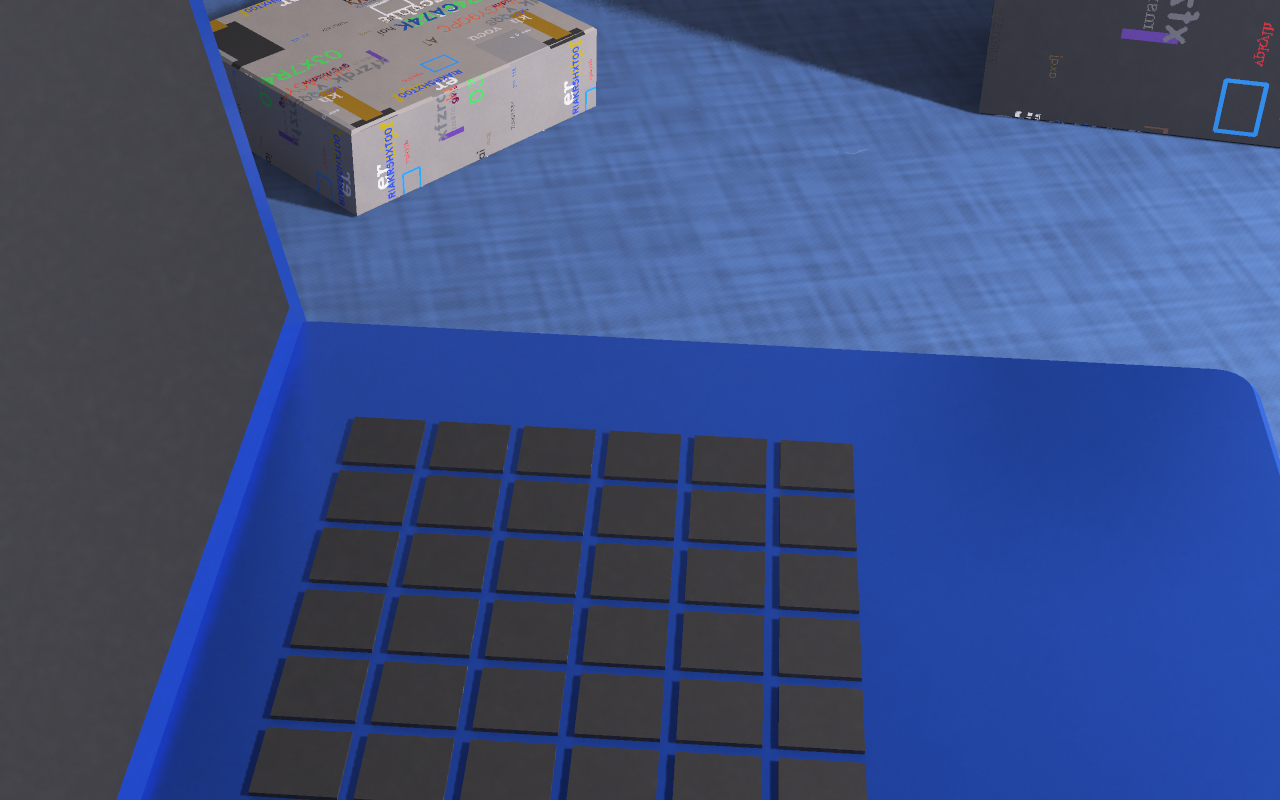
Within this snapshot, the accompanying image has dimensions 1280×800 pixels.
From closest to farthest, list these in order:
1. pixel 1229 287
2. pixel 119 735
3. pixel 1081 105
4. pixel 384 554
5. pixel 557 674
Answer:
pixel 119 735 → pixel 557 674 → pixel 384 554 → pixel 1229 287 → pixel 1081 105

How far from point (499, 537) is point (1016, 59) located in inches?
9.73

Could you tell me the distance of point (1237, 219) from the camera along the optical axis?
55.0 centimetres

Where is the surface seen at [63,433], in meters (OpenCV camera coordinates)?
(-0.098, 0.006, 0.343)

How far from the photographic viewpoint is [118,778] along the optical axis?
351mm

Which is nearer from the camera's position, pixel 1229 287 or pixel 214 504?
pixel 214 504

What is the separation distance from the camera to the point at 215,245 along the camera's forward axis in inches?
16.74

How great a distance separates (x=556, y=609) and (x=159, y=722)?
80mm

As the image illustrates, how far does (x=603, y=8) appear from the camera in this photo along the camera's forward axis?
0.64m

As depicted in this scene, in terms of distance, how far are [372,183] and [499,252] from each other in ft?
0.13

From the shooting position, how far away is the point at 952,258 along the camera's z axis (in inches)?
20.91

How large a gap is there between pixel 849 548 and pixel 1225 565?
0.08 metres

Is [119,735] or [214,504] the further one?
[214,504]

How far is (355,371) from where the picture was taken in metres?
0.47

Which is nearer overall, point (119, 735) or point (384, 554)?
point (119, 735)

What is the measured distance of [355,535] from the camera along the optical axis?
41.8cm

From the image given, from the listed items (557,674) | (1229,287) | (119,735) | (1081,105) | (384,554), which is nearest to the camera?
(119,735)

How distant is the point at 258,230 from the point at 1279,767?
0.24 meters

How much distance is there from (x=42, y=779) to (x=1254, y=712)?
222 mm

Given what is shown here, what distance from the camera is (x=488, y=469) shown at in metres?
0.44

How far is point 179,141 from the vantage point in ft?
1.35

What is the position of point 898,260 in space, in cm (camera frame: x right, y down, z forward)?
(6.8, -3.7, 53.0)

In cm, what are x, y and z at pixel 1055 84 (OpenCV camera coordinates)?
(12.0, -9.1, 58.3)
